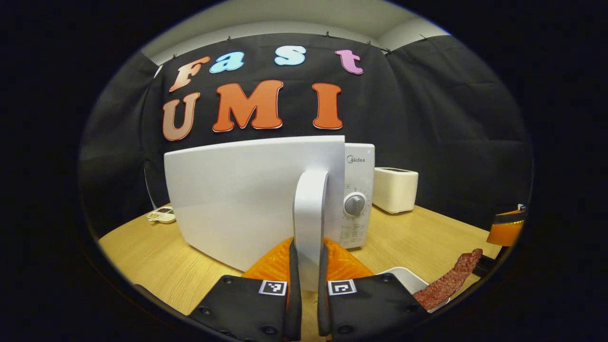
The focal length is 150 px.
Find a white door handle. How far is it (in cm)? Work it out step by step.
Position in the image: (309, 223)
Edge pixels: (293, 228), (323, 230)
Apparent size = sqrt((323 - 293)^2 + (230 - 228)^2) = 30 px
Physical size: about 2.2 cm
Distance from the camera = focal length * physical size / apparent size = 150 * 2.2 / 30 = 11.0 cm
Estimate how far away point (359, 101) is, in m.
0.69
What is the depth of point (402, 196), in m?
0.42
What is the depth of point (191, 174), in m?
0.16
